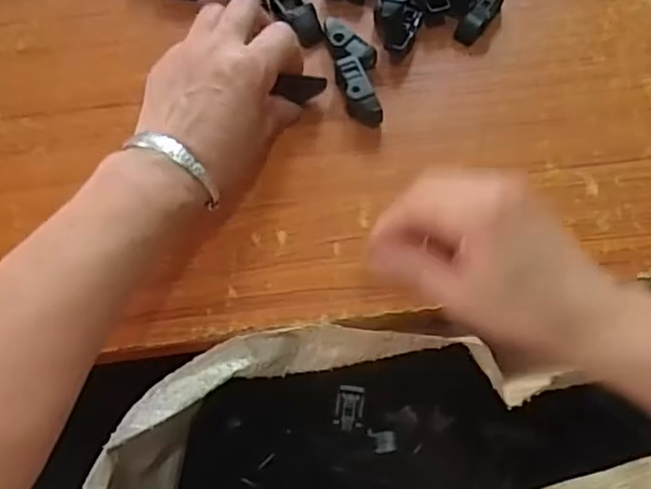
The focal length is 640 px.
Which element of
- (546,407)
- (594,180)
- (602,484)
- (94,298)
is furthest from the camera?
(546,407)

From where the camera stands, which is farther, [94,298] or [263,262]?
[263,262]

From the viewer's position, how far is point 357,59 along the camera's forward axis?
458mm

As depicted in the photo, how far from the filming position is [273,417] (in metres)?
0.483

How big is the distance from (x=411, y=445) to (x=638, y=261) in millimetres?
209

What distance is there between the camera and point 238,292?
42.5cm

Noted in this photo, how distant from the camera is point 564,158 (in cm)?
44.3

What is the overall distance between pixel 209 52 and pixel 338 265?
0.155 meters

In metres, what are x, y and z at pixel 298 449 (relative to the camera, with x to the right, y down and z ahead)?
(-0.019, 0.149, 0.460)

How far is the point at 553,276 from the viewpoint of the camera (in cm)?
29.5

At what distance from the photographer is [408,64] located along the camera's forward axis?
1.571 ft

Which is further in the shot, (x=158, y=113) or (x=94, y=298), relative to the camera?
(x=158, y=113)

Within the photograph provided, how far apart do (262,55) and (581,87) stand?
0.781 feet

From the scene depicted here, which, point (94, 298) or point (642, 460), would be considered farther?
point (642, 460)

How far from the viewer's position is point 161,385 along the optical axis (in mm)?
385

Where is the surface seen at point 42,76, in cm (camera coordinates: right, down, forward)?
(-21.0, -12.5, 49.1)

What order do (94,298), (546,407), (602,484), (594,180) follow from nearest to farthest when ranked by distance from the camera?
(94,298), (602,484), (594,180), (546,407)

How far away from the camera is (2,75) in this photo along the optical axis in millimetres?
491

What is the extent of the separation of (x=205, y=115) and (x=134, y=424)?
0.184m

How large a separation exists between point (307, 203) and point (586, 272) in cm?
20.3

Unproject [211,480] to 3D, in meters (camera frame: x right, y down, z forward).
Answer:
(-0.087, 0.181, 0.490)

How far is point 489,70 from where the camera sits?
47.3cm

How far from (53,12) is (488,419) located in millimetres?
462
